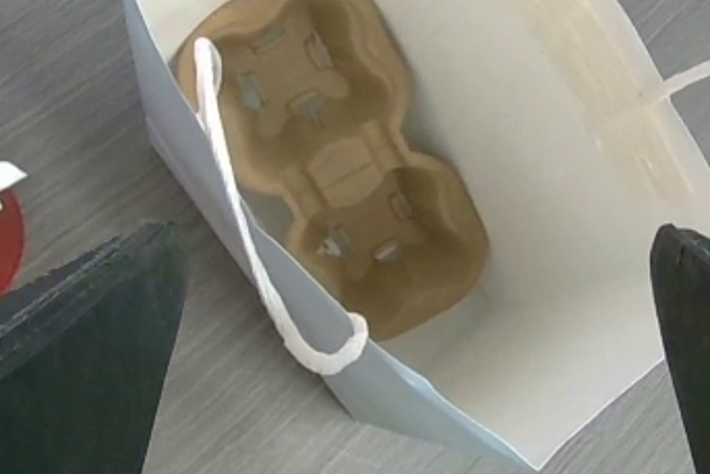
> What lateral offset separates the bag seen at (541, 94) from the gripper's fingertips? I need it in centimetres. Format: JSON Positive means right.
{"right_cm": 5.0}
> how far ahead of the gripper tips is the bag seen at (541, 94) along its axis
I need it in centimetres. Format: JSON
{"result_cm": 15.4}
